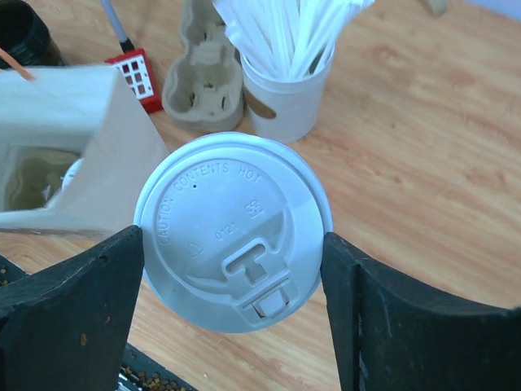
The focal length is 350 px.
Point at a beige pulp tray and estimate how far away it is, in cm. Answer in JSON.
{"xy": [202, 87], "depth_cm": 50.7}
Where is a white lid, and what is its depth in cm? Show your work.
Location: (233, 219)
Endpoints: (209, 328), (253, 136)
Apparent span = sqrt((253 - 209)**2 + (328 - 136)**2) = 197 px
True span ~ 8.2 cm
Depth = focal length * true span / apparent span = 350 * 8.2 / 197 = 14.6 cm
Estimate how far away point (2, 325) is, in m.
0.063
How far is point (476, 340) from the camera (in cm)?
4.8
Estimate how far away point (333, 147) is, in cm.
50.5
